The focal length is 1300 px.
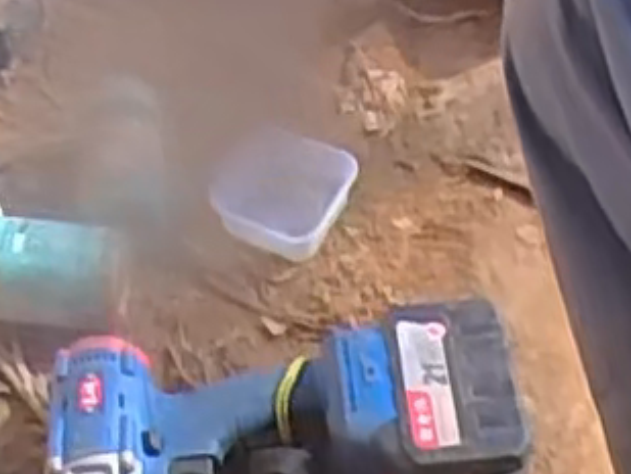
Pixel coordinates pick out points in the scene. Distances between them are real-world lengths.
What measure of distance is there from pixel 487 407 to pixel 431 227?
21.0 cm

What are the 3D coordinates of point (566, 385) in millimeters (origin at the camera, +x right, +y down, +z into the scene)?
(153, 91, 815)

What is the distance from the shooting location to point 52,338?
850mm

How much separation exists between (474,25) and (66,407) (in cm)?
48.1

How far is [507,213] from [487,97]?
11.8 cm

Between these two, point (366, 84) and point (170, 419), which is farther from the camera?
point (366, 84)

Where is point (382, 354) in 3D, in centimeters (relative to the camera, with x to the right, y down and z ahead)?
(3.7, 6.6, 73.6)

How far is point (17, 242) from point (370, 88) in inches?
12.04

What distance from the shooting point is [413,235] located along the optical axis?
89.3 cm

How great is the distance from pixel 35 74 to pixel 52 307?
25.6 cm

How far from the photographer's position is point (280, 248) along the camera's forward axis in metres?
0.881

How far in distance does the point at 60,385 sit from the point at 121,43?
0.417m

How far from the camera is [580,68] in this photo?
1.434 feet

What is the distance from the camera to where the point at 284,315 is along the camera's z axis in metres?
0.855

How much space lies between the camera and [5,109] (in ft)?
3.271

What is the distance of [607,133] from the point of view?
451mm

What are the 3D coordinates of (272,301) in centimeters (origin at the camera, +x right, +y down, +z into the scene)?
(-2.9, 4.3, 86.3)

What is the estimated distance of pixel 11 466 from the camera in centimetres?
78.2

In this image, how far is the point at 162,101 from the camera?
3.525 ft
